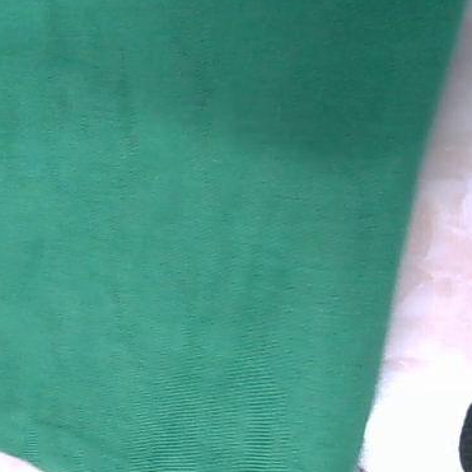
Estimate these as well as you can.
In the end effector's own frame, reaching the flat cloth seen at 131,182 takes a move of 1 inch to the left, 0 inches up and 5 inches forward.
